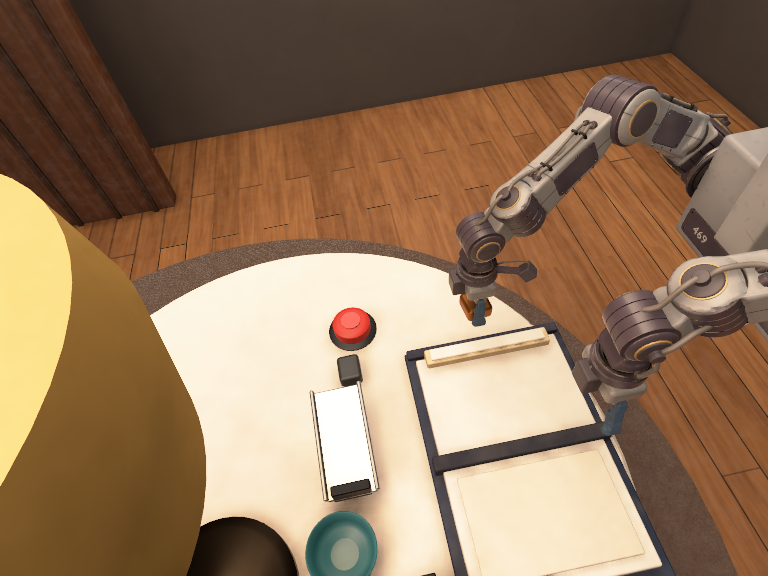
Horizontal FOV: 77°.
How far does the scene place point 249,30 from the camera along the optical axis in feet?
8.363

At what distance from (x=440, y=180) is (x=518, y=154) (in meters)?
0.467

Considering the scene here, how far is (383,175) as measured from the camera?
2.611 metres

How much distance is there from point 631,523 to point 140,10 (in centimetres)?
286.7

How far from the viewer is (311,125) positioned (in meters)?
2.962

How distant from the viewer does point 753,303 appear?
1.482ft

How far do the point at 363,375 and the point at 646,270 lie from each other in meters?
1.584

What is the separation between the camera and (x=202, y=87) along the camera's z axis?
8.965 ft

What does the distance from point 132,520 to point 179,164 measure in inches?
114.98

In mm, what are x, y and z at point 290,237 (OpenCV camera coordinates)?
(-461, -249, 2380)

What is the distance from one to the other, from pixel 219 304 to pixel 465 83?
2430 millimetres

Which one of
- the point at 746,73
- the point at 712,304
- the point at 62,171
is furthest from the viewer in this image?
the point at 746,73

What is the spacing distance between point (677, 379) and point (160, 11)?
2.847 metres

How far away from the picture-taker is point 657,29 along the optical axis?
2.977m

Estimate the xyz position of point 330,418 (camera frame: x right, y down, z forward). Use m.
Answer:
(-0.102, 0.248, 0.918)

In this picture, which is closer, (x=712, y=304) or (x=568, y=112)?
(x=712, y=304)

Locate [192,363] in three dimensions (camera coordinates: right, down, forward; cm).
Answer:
(-43.3, 17.1, 109.2)

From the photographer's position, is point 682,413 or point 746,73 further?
point 746,73

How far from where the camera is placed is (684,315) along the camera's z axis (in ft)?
1.580

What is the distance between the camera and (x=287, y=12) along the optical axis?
251.7 centimetres

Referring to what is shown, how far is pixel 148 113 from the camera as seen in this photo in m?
2.789

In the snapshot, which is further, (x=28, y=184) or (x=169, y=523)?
(x=28, y=184)

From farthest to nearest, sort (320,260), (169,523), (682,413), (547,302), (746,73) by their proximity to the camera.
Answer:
(746,73) → (547,302) → (682,413) → (320,260) → (169,523)
